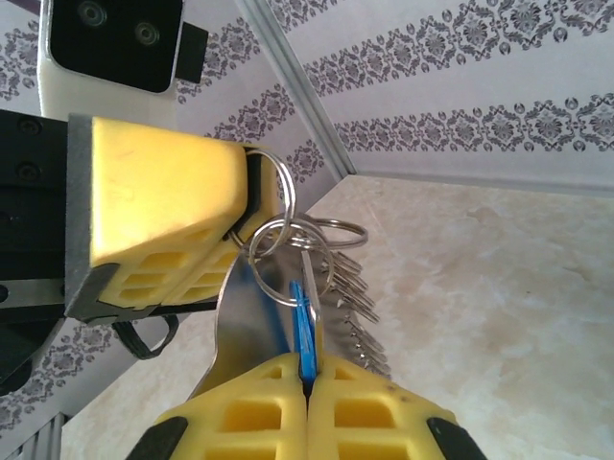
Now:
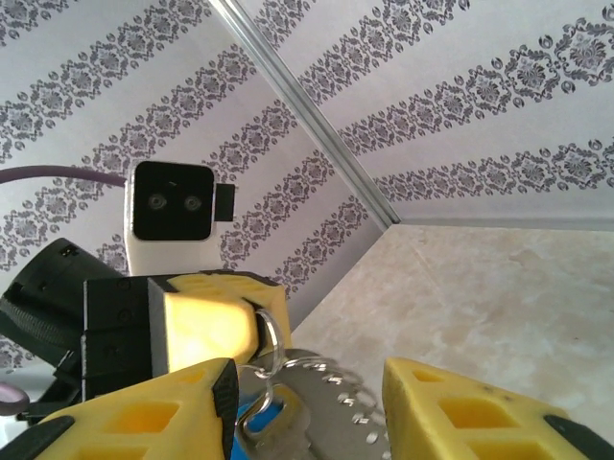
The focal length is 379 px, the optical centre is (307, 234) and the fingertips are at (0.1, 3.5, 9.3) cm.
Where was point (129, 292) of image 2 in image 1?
[38, 140]
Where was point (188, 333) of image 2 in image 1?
[129, 180]
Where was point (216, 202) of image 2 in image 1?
[180, 48]
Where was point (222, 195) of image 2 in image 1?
[189, 40]
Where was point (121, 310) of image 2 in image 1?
[22, 163]
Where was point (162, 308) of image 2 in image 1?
[88, 141]
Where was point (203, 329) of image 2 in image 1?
[156, 172]
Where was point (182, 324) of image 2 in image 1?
[120, 164]
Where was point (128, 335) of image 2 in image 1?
[32, 202]
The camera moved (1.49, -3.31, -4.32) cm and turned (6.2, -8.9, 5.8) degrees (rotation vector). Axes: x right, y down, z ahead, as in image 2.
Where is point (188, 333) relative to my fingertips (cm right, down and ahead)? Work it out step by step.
In image 1: (129, 180)
Lens distortion: small
With the camera's turn undone = (129, 180) rotated by (-6.2, 8.9, -5.8) degrees = (195, 237)
Disparity in y = 237 - 333 = -96 px
Pixels from centre = 237 - 234 = 3 px
Depth = (focal length × move down - pixels from centre × move ahead) / disparity = (379 × (-3.31) - 3 × (-4.32)) / (-96) = (-1254.49 - (-12.96)) / (-96) = -1241.53 / (-96) = 12.9 cm
Right of the camera = (x - centre x) × depth / focal length = (188 - 307) × 12.9 / 379 = -4.1 cm
Down from the camera = (y - centre y) × depth / focal length = (333 - 234) × 12.9 / 379 = 3.4 cm
From the fingertips = (right, down, depth) - fingertips = (-4.1, 3.4, 12.9) - (0.1, 3.5, 9.3) = (-4.2, -0.1, 3.6) cm
Would closing now pinch that exact spot? no
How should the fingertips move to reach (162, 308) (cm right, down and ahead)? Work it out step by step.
In image 1: (88, 141)
Lens distortion: small
With the camera's turn undone = (88, 141) rotated by (-6.2, 8.9, -5.8) degrees = (158, 206)
Disparity in y = 206 - 308 = -102 px
Pixels from centre = 206 - 234 = -28 px
Depth = (focal length × move down - pixels from centre × move ahead) / disparity = (379 × (-3.31) - (-28) × (-4.32)) / (-102) = (-1254.49 - 120.96) / (-102) = -1375.45 / (-102) = 13.5 cm
Right of the camera = (x - centre x) × depth / focal length = (162 - 307) × 13.5 / 379 = -5.2 cm
Down from the camera = (y - centre y) × depth / focal length = (308 - 234) × 13.5 / 379 = 2.6 cm
From the fingertips = (right, down, depth) - fingertips = (-5.2, 2.6, 13.5) - (0.1, 3.5, 9.3) = (-5.3, -0.9, 4.2) cm
Would closing now pinch that exact spot? no
